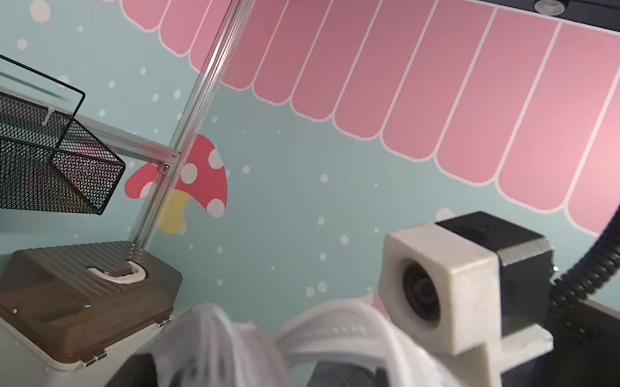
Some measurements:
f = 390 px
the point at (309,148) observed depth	81.4 cm
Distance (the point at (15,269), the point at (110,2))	43.7 cm
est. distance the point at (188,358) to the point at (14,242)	71.1 cm
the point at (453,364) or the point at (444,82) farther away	the point at (444,82)
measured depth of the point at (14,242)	60.8 cm
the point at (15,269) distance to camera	55.1 cm
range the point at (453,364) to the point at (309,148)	69.9 cm
